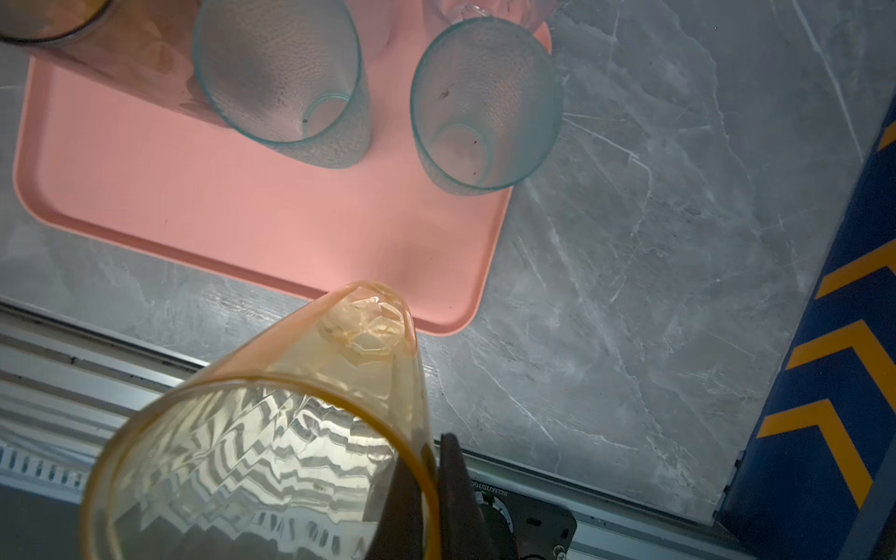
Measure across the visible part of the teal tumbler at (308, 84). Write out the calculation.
Physical size ≈ 7.9 cm
Edge pixels: (200, 84), (367, 84)
Size in the image = 367 − 200 = 167 px
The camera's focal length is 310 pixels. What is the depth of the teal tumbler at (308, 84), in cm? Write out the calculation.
Depth = focal length × physical size ÷ size in the image = 310 × 7.9 ÷ 167 = 14.7 cm
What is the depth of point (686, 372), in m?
0.314
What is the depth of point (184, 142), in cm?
25.9
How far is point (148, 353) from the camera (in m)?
0.279
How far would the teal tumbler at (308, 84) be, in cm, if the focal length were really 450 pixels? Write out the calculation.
Depth = focal length × physical size ÷ size in the image = 450 × 7.9 ÷ 167 = 21.3 cm
